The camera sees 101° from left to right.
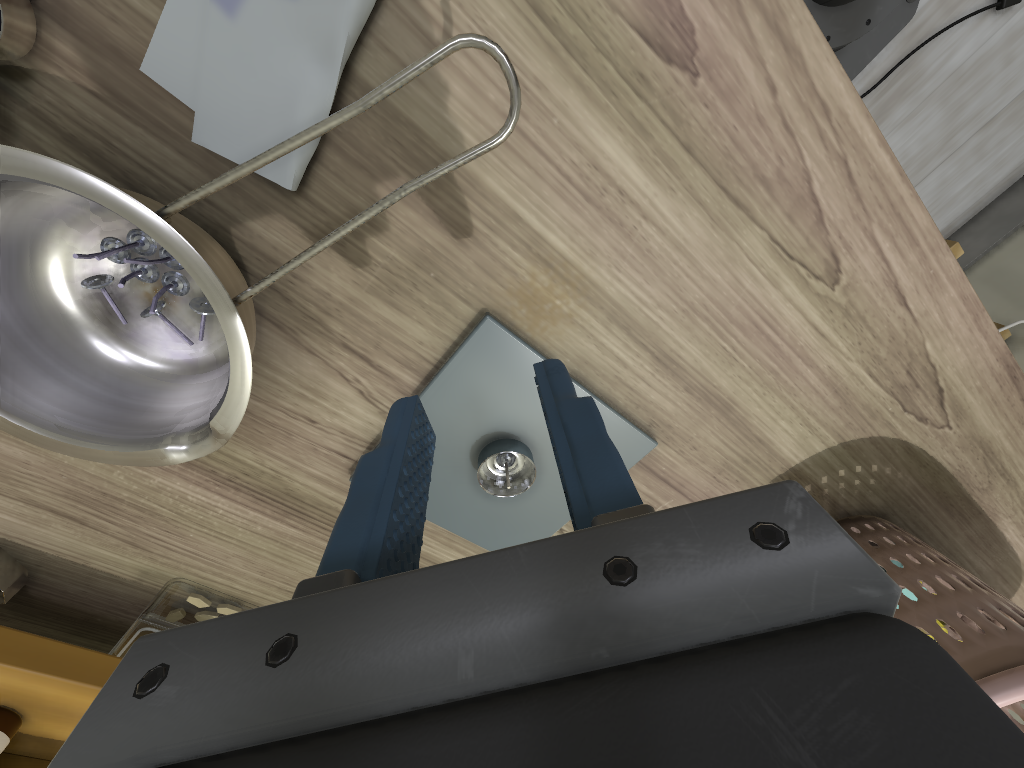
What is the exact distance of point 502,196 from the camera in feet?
0.695

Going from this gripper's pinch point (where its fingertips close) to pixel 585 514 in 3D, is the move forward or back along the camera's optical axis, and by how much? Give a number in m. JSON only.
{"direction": "back", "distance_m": 0.068}

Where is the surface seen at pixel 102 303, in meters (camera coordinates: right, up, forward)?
(-0.211, 0.041, 0.218)

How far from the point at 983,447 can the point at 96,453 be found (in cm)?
57.0

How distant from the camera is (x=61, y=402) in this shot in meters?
0.204

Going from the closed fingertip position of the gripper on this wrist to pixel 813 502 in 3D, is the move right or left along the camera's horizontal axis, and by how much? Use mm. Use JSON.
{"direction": "right", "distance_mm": 54}

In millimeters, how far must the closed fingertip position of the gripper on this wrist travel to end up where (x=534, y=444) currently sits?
132

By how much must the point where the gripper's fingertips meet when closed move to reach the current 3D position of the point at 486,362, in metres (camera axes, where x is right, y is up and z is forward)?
(-0.004, 0.019, 0.093)

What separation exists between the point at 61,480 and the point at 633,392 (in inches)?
14.75

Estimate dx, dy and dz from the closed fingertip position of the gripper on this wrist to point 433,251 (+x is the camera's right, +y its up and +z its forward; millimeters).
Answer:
(-31, 76, 68)

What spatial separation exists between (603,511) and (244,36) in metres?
0.230

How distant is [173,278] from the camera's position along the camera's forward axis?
0.214m

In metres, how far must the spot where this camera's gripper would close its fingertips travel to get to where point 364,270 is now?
0.118

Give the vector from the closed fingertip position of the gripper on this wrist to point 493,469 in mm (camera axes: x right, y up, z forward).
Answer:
(-2, -51, 132)

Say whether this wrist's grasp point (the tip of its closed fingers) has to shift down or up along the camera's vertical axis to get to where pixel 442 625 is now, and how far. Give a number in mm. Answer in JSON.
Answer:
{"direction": "down", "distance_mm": 27}

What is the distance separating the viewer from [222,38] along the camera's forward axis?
17.4 centimetres

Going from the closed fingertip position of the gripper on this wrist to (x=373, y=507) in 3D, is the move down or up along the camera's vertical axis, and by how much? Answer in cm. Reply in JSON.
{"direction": "down", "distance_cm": 2.4}

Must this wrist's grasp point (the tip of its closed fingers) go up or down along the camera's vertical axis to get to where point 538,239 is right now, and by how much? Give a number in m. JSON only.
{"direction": "up", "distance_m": 0.083}

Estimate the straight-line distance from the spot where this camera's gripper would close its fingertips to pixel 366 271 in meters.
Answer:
0.117

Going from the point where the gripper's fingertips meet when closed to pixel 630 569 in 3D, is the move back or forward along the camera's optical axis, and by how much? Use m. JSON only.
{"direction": "back", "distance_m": 0.096}
